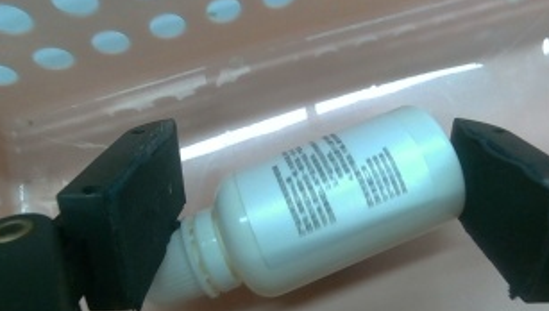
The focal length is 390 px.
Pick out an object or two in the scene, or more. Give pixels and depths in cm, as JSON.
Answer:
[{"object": "small white bottle", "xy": [335, 213], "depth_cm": 7.7}]

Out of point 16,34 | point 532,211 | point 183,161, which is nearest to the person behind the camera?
point 532,211

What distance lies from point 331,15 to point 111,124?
0.07 m

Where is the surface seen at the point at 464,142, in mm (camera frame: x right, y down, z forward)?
(41, -3, 82)

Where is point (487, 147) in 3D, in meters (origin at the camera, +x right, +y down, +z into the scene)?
(0.043, -0.002, 0.077)

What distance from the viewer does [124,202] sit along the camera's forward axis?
0.07 metres

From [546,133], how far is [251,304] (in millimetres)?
97

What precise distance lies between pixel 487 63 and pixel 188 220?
9.7 centimetres

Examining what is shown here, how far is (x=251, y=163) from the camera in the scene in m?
0.11

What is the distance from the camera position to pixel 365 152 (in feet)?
0.26

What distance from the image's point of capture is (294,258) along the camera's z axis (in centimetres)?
8.3

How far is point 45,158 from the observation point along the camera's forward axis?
0.12m

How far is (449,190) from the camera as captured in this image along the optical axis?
0.260 feet

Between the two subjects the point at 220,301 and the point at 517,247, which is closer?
the point at 517,247

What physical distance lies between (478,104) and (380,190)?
0.06 meters

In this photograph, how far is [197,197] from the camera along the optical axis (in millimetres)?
111

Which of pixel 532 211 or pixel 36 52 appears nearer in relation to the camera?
pixel 532 211

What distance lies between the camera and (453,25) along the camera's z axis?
4.64 inches
